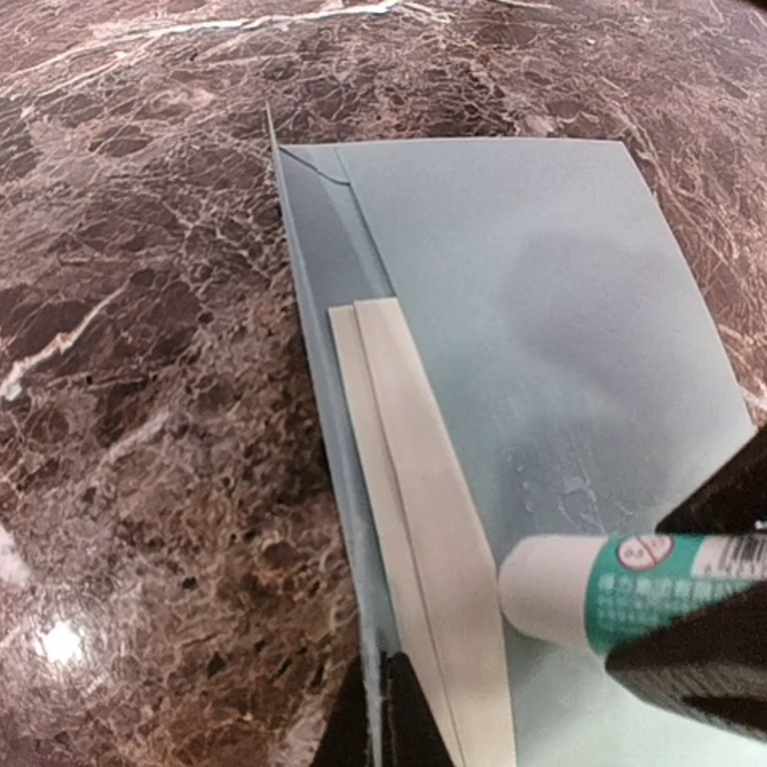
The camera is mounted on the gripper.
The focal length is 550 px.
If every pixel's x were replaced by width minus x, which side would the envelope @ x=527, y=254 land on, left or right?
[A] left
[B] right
[A]
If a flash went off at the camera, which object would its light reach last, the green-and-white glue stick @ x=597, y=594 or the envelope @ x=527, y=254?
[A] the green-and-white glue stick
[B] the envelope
[B]
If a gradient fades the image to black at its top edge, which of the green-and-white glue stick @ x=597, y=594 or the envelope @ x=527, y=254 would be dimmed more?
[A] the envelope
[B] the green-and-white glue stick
[A]
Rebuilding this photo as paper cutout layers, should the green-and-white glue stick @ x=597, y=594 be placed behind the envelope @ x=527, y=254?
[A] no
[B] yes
[A]
